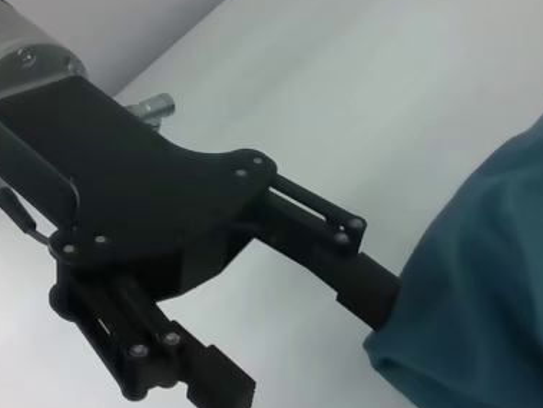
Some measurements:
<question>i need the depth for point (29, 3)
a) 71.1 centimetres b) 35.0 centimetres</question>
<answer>a)</answer>
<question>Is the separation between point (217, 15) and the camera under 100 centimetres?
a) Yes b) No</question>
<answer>a)</answer>
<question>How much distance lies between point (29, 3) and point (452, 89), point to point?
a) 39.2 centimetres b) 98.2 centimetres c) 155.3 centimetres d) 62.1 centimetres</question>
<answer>a)</answer>
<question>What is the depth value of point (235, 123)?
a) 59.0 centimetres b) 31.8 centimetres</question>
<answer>a)</answer>
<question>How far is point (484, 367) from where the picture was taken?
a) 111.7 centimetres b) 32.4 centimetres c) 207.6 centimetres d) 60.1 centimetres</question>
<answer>b)</answer>
